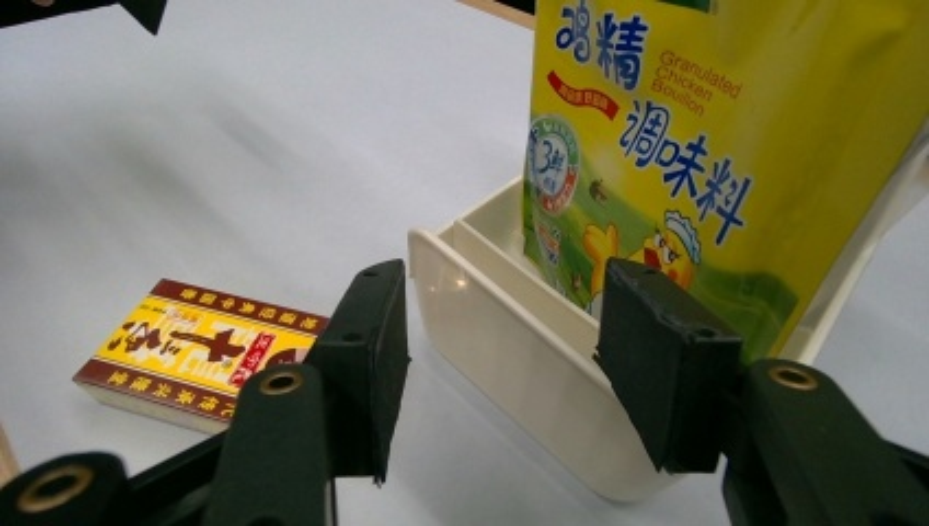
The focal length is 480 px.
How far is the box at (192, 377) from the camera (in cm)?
21.9
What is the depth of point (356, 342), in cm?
7.1
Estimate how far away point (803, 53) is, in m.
0.09
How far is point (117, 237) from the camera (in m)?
0.29
